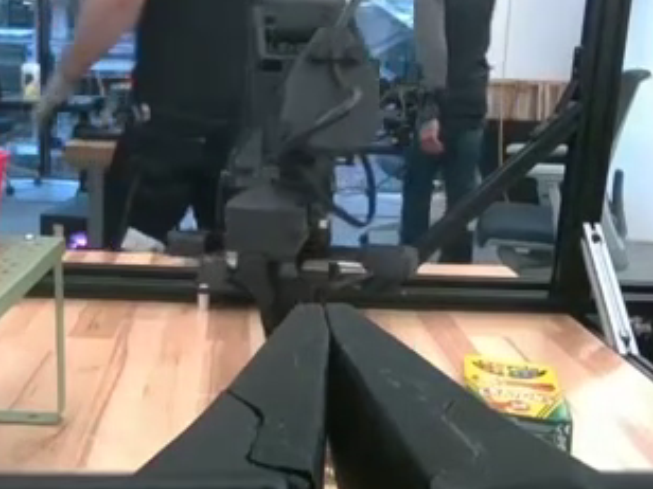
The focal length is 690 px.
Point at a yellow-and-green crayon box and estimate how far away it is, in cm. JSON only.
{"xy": [518, 386], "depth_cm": 53.8}
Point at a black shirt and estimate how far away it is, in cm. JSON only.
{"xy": [210, 11], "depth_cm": 129.1}
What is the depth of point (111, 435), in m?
0.494
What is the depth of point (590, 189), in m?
0.748
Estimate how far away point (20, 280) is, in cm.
40.1
